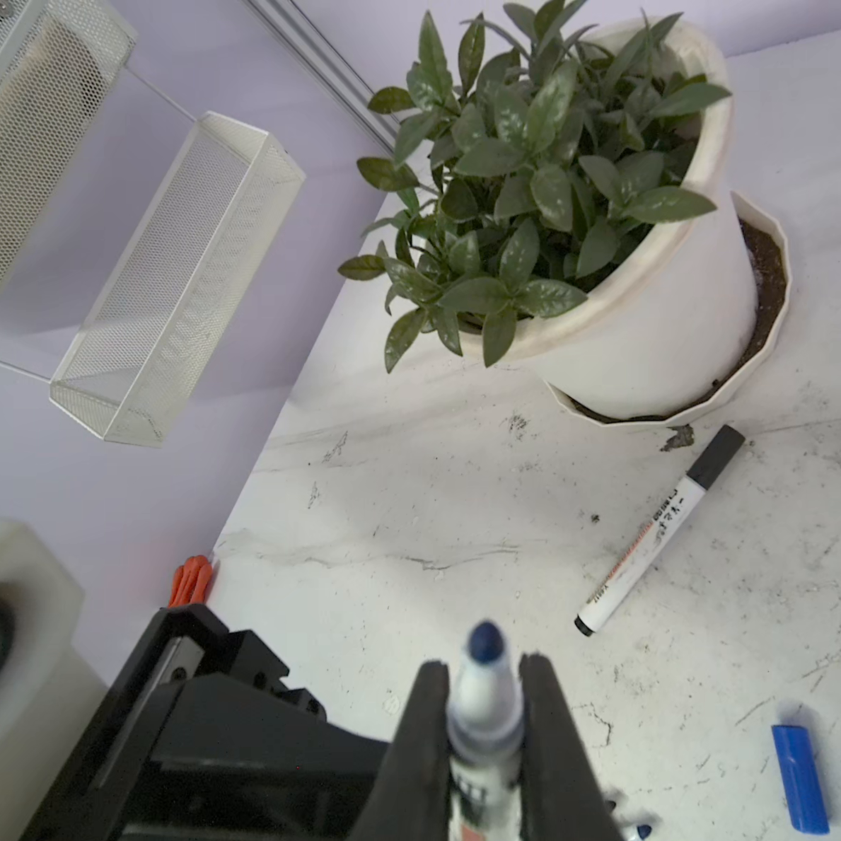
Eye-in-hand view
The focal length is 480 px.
- Looking from the gripper camera, is the black cap near (726, 443) or the plant pot near (637, 351) the one farther from the fingertips?
= black cap
- Would a person carrying the blue cap near (788, 735) over to the plant pot near (637, 351) have to move it toward the right or the left side of the photo?
= left
